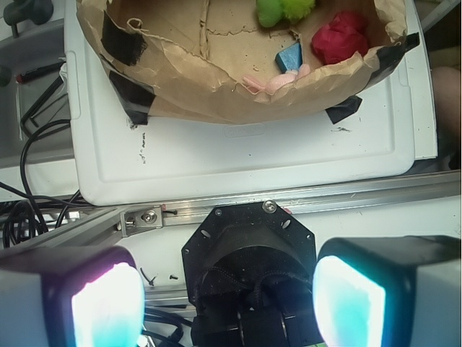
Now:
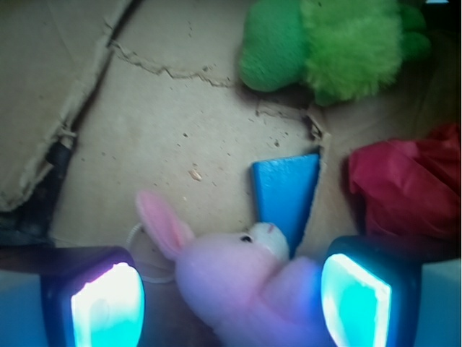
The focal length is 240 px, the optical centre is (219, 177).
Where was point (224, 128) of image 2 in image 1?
[260, 47]
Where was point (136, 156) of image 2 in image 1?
[231, 69]
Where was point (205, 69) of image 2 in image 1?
[244, 27]
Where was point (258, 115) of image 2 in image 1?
[270, 37]
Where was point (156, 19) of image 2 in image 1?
[217, 13]
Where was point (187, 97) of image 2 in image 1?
[241, 40]
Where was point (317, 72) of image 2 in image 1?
[288, 12]
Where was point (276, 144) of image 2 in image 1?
[282, 46]
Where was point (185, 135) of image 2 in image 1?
[246, 55]
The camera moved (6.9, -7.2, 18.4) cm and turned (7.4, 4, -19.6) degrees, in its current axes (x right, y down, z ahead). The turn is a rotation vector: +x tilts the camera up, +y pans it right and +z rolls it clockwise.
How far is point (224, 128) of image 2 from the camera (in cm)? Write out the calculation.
Match in image 1: (260, 47)
Lens distortion: small
With the camera's turn undone = (260, 47) rotated by (-7.4, -4, 19.6) degrees = (275, 102)
Shift in x = 275 − 224 = 51 px
Pixels from centre = 275 − 219 = 56 px
Depth = (focal length × move right − pixels from centre × move ahead) / shift = (240 × 6.9 − 56 × 18.4) / 51 = (1656 − 1030.4) / 51 = 625.6 / 51 = 12.3 cm
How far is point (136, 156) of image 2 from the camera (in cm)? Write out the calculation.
Match in image 1: (231, 69)
Lens distortion: small
With the camera's turn undone = (231, 69) rotated by (-7.4, -4, 19.6) degrees = (243, 111)
Shift in x = 243 − 136 = 107 px
Pixels from centre = 243 − 219 = 24 px
Depth = (focal length × move right − pixels from centre × move ahead) / shift = (240 × 6.9 − 24 × 18.4) / 107 = (1656 − 441.6) / 107 = 1214.4 / 107 = 11.3 cm
